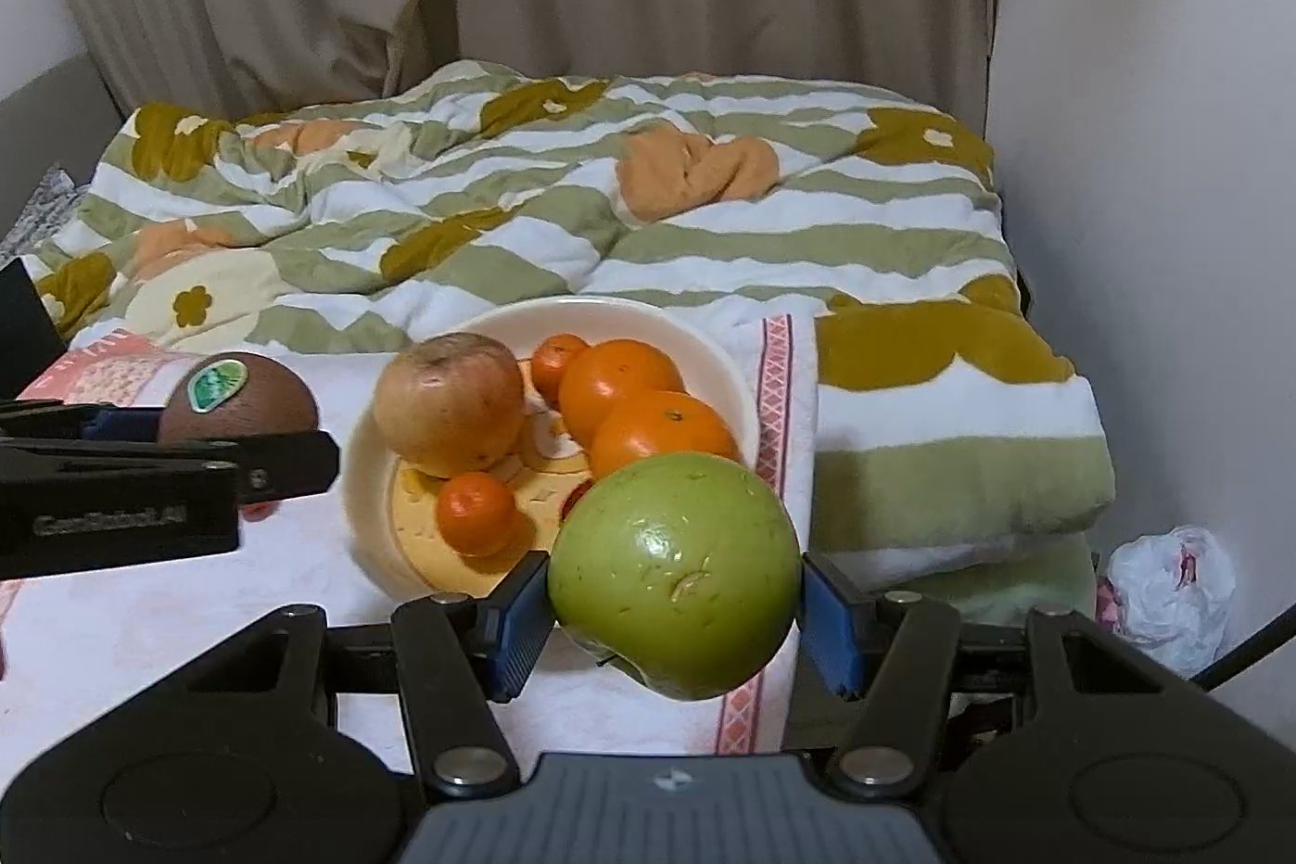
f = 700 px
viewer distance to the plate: 29.6 centimeters
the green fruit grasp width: 4.6 centimeters
